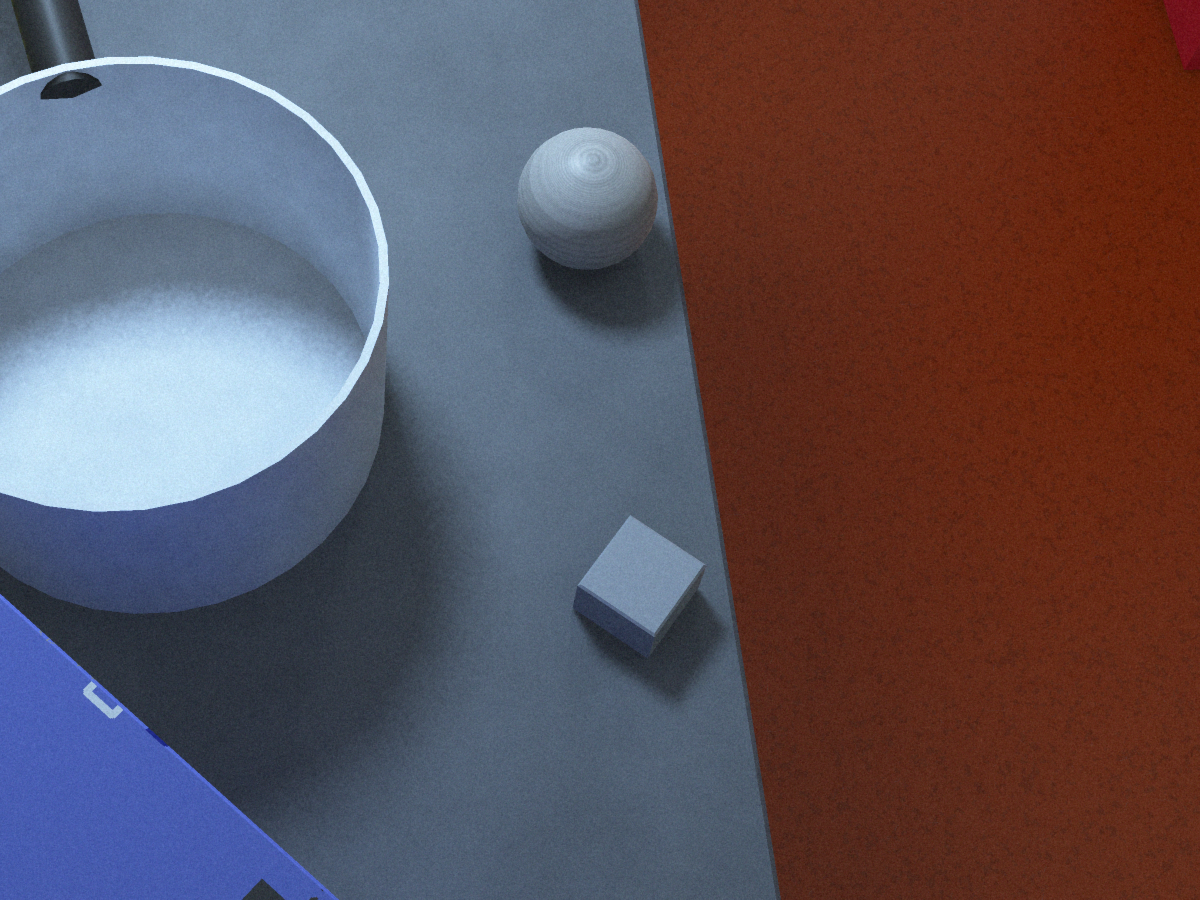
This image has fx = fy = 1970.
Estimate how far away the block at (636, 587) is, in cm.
70.0
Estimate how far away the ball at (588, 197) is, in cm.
73.2
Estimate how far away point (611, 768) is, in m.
0.68
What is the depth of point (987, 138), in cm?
182.7
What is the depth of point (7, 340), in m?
0.72
